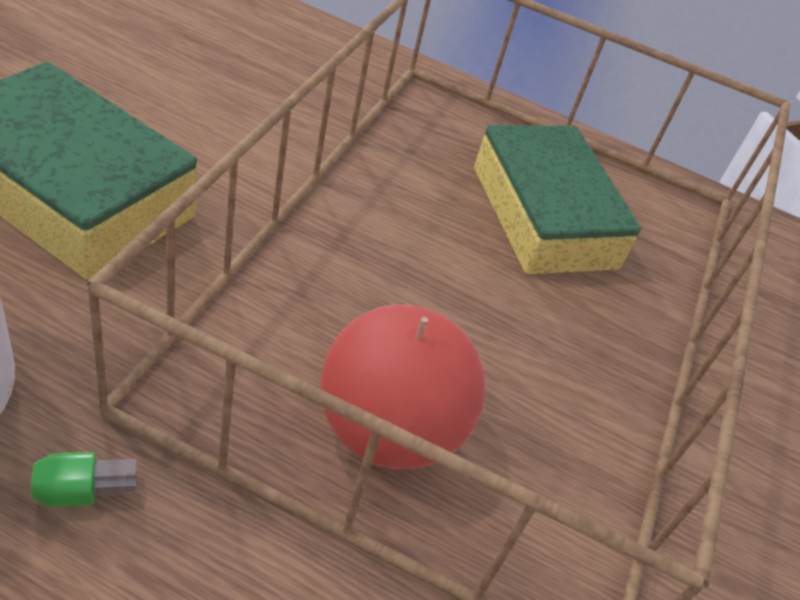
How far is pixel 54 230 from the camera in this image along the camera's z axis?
1.245 ft

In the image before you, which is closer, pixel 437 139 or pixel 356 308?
pixel 356 308

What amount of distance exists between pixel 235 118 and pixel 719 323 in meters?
0.30

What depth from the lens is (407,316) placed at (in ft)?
1.08

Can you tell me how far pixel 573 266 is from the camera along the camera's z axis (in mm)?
453

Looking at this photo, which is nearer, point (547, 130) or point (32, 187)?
point (32, 187)

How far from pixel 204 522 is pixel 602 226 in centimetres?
24.8

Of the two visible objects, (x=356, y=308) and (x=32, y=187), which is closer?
(x=32, y=187)

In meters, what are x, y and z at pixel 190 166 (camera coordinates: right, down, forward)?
(-0.100, -0.064, 0.403)

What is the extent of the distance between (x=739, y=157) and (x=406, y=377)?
1182 millimetres

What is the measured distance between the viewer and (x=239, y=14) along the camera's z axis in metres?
0.57

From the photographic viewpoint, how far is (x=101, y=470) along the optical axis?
12.28 inches

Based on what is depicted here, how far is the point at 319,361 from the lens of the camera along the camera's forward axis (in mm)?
383

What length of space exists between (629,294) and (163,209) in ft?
0.81

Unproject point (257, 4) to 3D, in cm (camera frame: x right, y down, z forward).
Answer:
(-9.9, -20.6, 58.9)

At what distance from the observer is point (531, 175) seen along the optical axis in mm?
458

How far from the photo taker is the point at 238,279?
1.339 feet
